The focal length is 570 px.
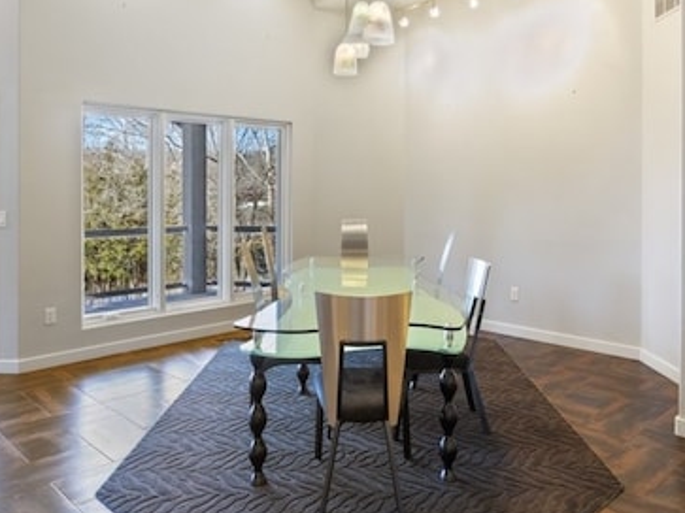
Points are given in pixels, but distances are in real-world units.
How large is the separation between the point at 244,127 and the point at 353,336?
372 centimetres

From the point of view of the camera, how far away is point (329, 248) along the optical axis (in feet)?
19.6

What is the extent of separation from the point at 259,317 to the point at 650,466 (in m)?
1.96

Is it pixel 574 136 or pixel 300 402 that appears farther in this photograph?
pixel 574 136

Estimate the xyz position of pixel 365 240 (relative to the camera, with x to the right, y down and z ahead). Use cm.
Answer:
(20, -15, 473)

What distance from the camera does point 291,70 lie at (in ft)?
18.4

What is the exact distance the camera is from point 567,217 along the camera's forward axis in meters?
4.65

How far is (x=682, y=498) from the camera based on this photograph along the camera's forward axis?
7.68 ft

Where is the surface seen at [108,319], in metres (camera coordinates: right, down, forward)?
(-1.88, 0.49, 4.82)

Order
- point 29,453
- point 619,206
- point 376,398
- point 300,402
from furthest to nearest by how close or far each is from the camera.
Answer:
point 619,206
point 300,402
point 29,453
point 376,398

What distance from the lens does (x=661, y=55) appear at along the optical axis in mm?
3736

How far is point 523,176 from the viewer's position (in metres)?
4.90

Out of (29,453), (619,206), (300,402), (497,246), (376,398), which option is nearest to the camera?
(376,398)

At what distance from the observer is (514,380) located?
3870 mm

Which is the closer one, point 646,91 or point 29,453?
point 29,453

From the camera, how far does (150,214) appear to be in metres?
5.01

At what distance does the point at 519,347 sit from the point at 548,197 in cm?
130

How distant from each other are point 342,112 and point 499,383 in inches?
130

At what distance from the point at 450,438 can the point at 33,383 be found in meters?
2.95

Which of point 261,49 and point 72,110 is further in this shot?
point 261,49

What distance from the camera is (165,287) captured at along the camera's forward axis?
5.13 meters

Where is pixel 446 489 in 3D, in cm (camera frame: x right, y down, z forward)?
(45, 98, 249)

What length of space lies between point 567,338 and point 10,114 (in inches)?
182
